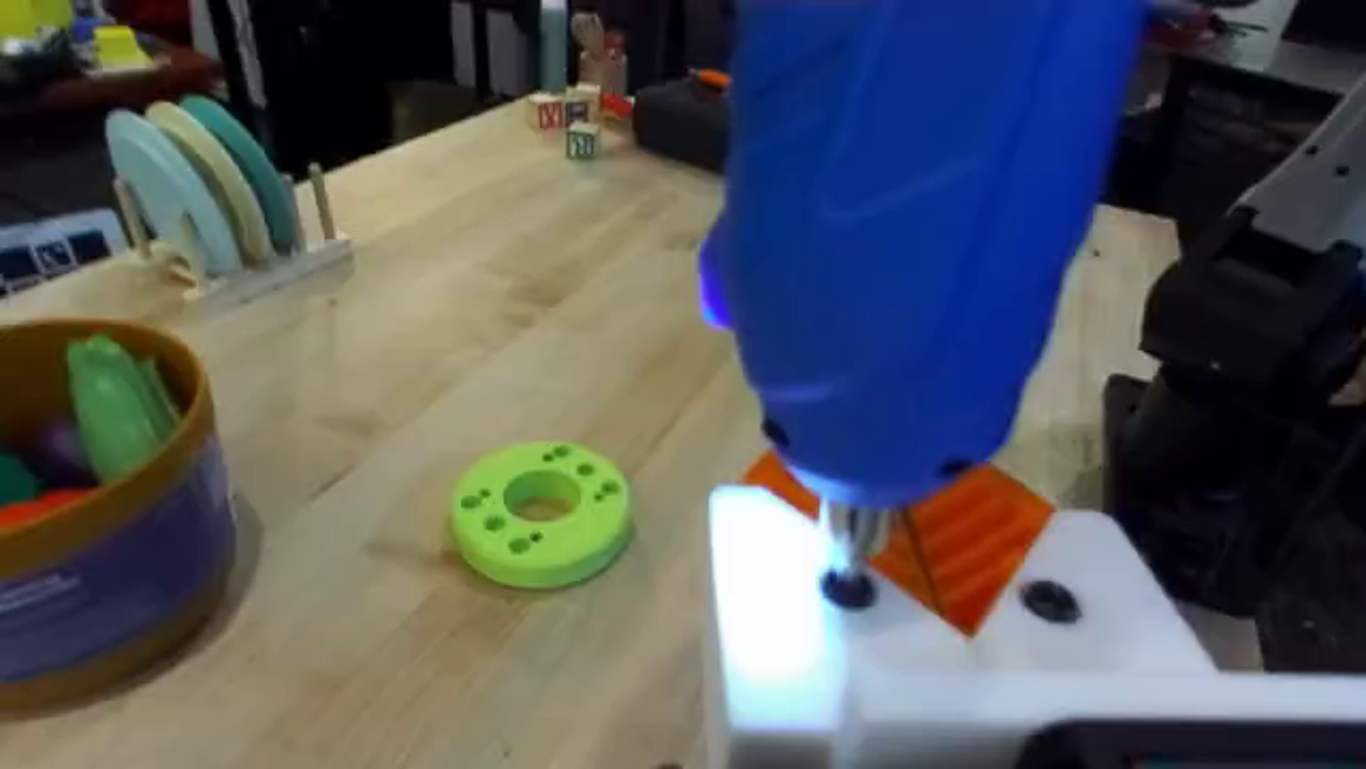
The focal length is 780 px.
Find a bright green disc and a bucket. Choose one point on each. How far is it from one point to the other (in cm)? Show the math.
Bright green disc: pixel (543, 509), depth ~ 40.0 cm
Bucket: pixel (129, 547), depth ~ 27.4 cm
Gap in the image plane ~ 12.4 cm
Depth gap = 40.0 - 27.4 = 12.6 cm
Straight-line distance = sqrt(gap in the image plane**2 + depth gap**2) = sqrt(12.4**2 + 12.6**2) = 17.7 cm
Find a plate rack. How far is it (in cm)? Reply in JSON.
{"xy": [269, 276], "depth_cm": 55.5}
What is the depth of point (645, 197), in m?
0.763
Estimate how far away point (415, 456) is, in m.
0.431
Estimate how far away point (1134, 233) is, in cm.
79.5
